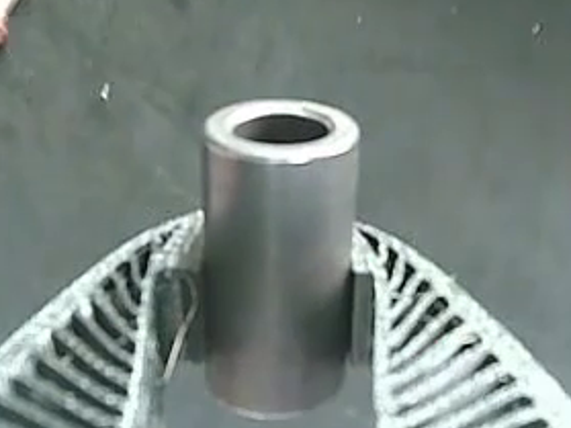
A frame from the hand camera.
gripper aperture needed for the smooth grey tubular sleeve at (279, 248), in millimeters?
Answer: 19mm
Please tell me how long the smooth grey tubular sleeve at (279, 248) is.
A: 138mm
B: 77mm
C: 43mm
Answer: C
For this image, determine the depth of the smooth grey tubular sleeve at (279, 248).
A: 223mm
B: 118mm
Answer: B
